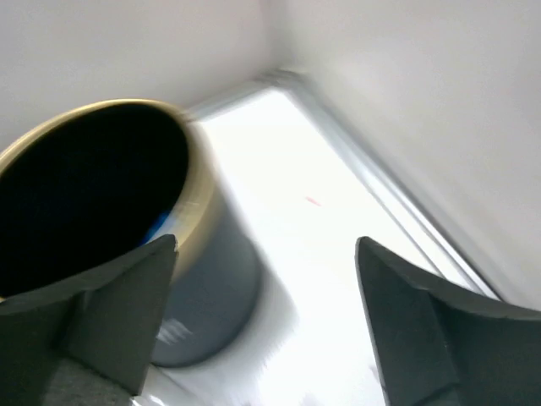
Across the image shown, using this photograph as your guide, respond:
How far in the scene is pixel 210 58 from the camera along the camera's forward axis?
710 millimetres

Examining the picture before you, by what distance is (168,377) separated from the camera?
0.43 meters

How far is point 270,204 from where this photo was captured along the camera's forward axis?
0.57 m

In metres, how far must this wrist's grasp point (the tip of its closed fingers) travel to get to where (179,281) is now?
0.16

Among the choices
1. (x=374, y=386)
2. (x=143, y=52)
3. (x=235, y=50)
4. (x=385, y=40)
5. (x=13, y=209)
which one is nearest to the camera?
(x=13, y=209)

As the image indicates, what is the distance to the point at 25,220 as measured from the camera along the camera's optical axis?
343mm

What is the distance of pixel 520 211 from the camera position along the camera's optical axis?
13.69 inches

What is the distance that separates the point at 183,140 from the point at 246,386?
0.31 m

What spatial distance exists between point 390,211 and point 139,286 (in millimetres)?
474

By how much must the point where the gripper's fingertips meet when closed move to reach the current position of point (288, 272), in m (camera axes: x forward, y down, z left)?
(0.346, 0.088, -0.022)

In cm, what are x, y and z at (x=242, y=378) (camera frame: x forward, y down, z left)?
(42.4, 22.9, 4.6)

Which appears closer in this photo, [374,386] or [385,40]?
[374,386]

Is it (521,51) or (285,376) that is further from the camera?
(285,376)

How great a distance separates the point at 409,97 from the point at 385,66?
0.191 ft

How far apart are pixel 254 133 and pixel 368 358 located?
0.45 m

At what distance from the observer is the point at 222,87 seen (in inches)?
30.42

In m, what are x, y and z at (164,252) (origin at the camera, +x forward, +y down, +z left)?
(0.139, 0.022, 0.048)

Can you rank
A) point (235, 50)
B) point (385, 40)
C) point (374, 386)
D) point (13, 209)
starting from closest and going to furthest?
point (13, 209) < point (374, 386) < point (385, 40) < point (235, 50)

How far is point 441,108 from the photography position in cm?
39.2

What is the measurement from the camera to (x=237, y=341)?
44.9cm

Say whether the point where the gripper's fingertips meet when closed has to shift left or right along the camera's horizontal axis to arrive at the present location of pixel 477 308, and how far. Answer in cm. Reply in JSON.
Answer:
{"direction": "right", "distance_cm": 4.8}

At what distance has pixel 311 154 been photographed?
2.016 feet

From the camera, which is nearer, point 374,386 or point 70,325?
point 70,325

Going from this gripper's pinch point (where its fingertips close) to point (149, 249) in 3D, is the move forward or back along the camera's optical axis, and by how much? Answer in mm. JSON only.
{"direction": "back", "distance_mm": 25}

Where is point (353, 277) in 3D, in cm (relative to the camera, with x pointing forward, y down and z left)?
(47.8, 11.1, -10.9)

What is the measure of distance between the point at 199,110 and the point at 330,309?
51.0 cm

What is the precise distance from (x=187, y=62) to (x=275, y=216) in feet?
1.29
